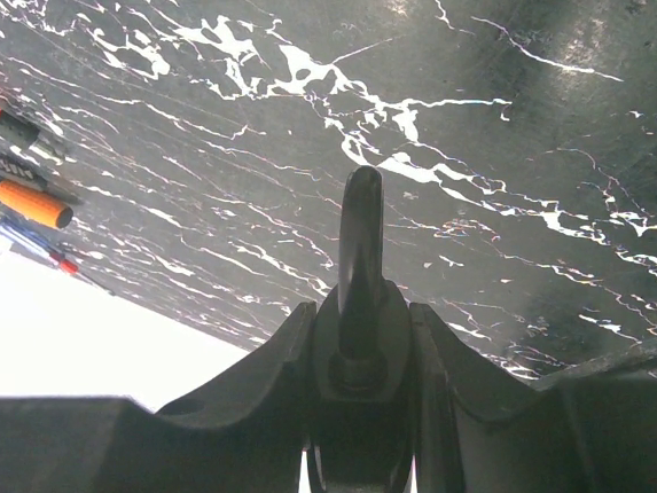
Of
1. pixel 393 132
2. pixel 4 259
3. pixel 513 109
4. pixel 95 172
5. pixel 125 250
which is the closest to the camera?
pixel 513 109

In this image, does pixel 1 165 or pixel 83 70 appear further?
pixel 1 165

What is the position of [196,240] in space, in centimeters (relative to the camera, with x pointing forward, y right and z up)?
(44.2, -11.3, 0.5)

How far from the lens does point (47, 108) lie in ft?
1.116

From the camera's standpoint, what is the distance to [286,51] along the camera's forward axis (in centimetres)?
20.9

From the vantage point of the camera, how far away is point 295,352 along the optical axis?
0.107 meters

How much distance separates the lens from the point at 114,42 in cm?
25.2

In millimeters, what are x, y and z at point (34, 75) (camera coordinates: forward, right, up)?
(310, -173, 102)

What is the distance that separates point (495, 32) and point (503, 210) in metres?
0.099

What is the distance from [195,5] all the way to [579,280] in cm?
23.3

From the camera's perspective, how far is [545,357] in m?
0.368

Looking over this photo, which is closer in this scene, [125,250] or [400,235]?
[400,235]

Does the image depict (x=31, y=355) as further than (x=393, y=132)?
Yes

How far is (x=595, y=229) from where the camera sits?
22.4 centimetres

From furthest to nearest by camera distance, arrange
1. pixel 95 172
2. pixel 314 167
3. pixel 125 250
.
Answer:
pixel 125 250, pixel 95 172, pixel 314 167

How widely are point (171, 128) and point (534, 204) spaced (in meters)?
0.208

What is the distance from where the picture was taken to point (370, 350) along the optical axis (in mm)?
112

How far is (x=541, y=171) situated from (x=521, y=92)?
4.3cm

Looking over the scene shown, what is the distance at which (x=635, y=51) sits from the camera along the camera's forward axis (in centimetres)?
14.7

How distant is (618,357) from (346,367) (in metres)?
0.291

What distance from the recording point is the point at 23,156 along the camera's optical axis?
42.9cm

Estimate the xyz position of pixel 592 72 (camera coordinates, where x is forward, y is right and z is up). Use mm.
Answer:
(159, 89, 58)

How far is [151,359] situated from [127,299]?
0.103 m
